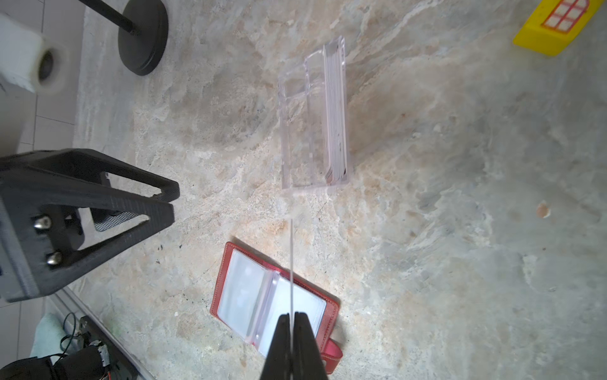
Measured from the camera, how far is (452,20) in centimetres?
18.1

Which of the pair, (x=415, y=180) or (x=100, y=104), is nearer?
(x=415, y=180)

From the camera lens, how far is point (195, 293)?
32.6 cm

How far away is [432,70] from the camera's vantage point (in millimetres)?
188

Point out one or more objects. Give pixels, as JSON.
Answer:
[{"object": "yellow toy block", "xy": [555, 26]}]

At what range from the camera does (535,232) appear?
16.2 cm

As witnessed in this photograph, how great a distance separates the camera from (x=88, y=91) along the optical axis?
45.8 cm

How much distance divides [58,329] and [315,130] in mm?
724

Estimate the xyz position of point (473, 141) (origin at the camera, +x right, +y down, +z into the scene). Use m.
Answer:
(0.150, -0.049, 0.177)

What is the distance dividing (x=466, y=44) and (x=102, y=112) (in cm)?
58.9

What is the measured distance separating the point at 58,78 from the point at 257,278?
251 millimetres

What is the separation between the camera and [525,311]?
165mm

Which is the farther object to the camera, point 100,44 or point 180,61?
point 100,44

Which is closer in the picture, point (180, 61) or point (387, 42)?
point (387, 42)

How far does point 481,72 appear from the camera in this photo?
174 mm

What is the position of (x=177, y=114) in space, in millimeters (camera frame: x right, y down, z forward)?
(-181, -133, 335)

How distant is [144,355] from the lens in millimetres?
386

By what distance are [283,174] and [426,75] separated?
0.538 ft
